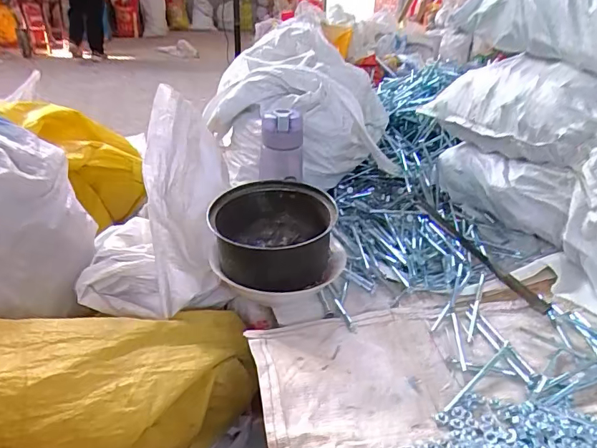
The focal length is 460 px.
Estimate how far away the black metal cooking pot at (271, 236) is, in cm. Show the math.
Edge pixels: (206, 218), (337, 218)
Physical size: about 18.2 cm
Size in pixels = 337 - 206 = 131 px
Distance from the camera = focal length * physical size / size in pixels = 460 * 18.2 / 131 = 63.9 cm
